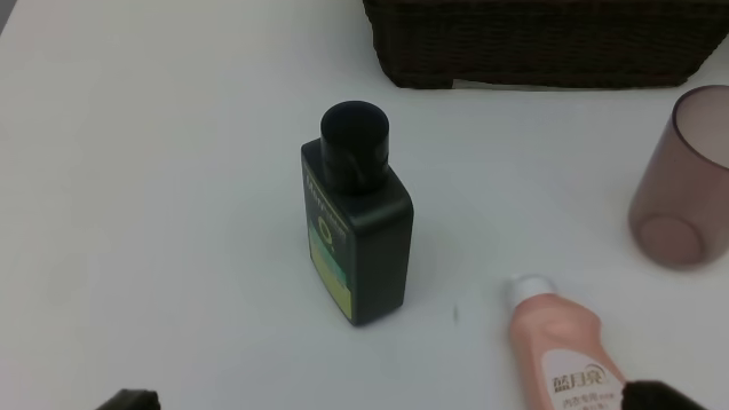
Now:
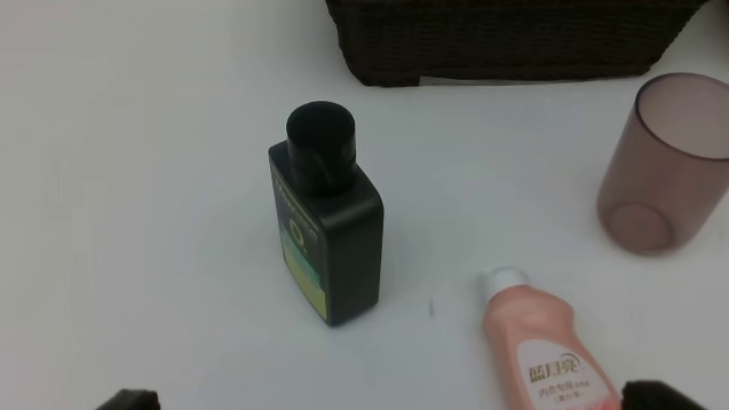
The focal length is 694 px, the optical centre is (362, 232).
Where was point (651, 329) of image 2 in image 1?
[679, 344]
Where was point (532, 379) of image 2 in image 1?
[556, 389]
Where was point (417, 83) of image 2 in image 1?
[450, 85]
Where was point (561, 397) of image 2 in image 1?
[585, 409]
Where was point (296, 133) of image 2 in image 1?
[331, 131]
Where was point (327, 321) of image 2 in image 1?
[352, 321]
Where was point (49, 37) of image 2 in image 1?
[88, 28]
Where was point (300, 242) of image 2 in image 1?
[328, 240]
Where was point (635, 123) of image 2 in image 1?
[672, 134]
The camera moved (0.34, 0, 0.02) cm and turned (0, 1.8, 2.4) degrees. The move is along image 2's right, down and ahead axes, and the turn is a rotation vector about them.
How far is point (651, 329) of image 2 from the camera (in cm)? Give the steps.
Same point in image 1: (679, 344)
Lens distortion: small
Without the rotation = (679, 344) rotated by (0, -1.8, -2.4) degrees = (657, 330)
Disparity in x = 657 - 651 = 6 px, too small to triangulate
Estimated depth ~ 42.7 cm
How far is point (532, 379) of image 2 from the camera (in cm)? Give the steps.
Same point in image 1: (556, 389)
Lens distortion: small
Without the rotation = (556, 389) rotated by (0, -1.8, -2.4) degrees = (539, 380)
Disparity in x = 539 - 532 = 7 px, too small to triangulate
Estimated depth ~ 37.2 cm
